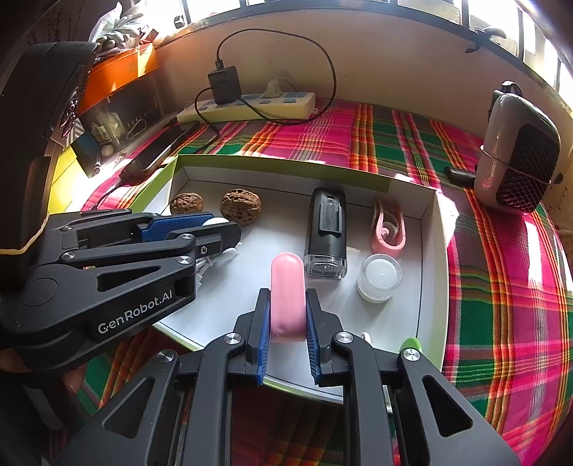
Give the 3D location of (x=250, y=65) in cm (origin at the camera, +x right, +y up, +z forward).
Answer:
(-7.0, 35.4, 33.7)

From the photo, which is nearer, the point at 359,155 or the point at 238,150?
the point at 359,155

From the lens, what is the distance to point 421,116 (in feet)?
1.004

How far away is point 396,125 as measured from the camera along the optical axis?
0.913 ft

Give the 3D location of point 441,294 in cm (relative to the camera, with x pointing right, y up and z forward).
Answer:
(8.6, -3.0, 9.6)

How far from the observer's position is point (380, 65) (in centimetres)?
27.0

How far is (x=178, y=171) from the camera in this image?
0.203 m

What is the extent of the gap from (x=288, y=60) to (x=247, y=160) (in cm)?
30.9

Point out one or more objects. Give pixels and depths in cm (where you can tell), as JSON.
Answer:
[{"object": "pink capsule-shaped case", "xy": [286, 276], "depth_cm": 11.3}, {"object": "small clear jar", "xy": [378, 277]}, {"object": "pink clip", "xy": [388, 229], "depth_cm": 14.1}]

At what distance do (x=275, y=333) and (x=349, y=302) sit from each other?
2.16 inches

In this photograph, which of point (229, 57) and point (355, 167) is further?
point (229, 57)

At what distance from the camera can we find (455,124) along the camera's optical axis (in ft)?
0.949

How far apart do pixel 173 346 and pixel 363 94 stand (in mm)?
460

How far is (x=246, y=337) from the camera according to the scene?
0.081m

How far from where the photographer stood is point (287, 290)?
4.26 inches

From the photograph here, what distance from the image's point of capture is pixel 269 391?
0.103 meters

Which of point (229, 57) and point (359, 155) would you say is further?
point (229, 57)

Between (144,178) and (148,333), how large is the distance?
217 millimetres
